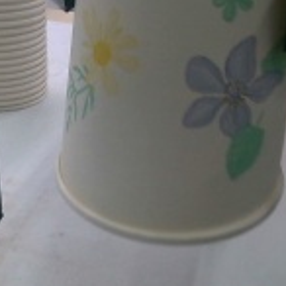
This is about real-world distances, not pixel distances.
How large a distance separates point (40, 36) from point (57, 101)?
54 millimetres

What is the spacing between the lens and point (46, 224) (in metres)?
0.218

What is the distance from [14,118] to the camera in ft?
1.005

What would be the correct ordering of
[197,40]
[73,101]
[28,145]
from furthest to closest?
[28,145] > [73,101] > [197,40]

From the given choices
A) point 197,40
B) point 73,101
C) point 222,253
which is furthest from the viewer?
point 222,253

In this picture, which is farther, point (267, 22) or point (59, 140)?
point (59, 140)

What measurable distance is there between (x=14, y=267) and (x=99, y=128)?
0.116m

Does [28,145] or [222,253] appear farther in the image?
[28,145]

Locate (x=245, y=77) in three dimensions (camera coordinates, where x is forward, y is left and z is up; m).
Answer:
(0.096, -0.023, 0.015)

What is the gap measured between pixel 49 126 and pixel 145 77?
0.714 ft

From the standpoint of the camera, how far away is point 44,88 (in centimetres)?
33.3

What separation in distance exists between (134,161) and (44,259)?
0.380 ft

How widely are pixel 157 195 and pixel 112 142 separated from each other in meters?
0.017

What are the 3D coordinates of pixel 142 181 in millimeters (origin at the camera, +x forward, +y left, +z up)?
(105, 0, -9)

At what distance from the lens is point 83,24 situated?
0.335 feet

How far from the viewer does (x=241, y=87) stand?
97 mm

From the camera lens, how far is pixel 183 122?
9.8cm

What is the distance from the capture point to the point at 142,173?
4.12 inches

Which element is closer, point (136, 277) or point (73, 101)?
point (73, 101)

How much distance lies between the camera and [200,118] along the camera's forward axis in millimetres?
98

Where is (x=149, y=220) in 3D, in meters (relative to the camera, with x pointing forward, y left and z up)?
(0.108, -0.002, -0.020)

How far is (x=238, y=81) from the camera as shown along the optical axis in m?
0.096

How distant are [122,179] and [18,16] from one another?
214 mm
